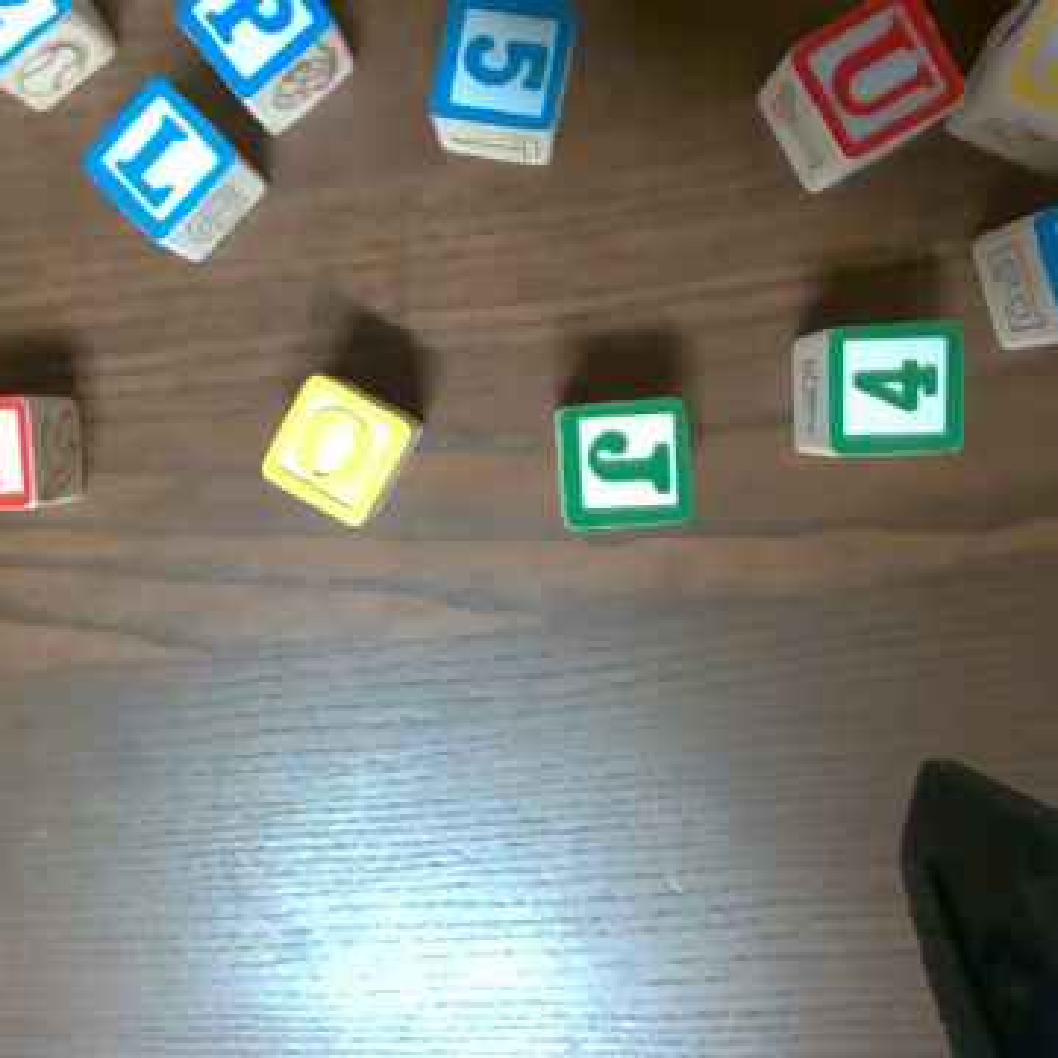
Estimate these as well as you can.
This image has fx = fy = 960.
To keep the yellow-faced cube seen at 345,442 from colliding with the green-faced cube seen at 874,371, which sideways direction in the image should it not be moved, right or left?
right
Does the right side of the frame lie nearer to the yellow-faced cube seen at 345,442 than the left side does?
no
